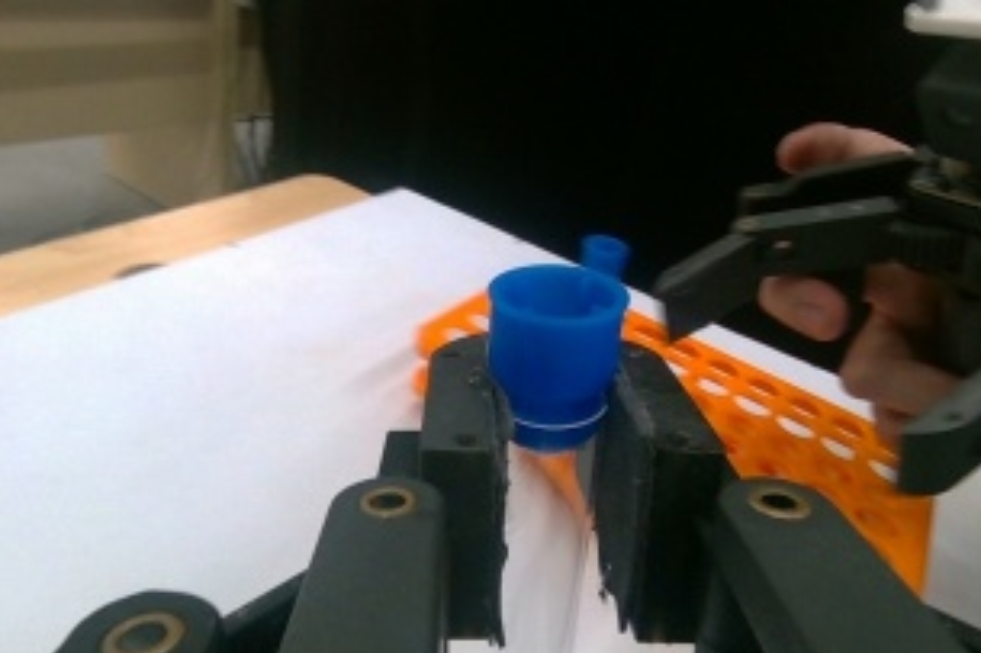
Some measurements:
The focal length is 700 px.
Q1. the blue cap located at [558, 297] how wide
A) 17 millimeters B) 28 millimeters C) 77 millimeters D) 47 millimeters
A1. A

Q2. Before I go further, how long is the blue cap located at [558, 297]?
A) 27 millimeters B) 12 millimeters C) 59 millimeters D) 6 millimeters
A2. A

Q3. How far from the camera would you say the blue cap located at [558, 297] is?
A) 54 millimeters B) 104 millimeters C) 198 millimeters
A3. B

